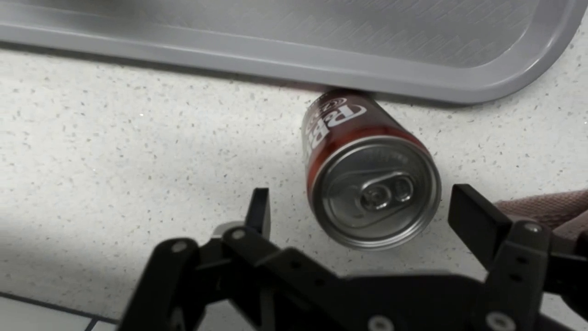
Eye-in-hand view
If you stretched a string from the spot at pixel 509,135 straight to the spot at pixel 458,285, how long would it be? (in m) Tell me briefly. Close to 0.192 m.
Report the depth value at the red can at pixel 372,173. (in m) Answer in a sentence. I'd say 0.136 m.
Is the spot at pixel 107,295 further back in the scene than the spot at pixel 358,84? yes
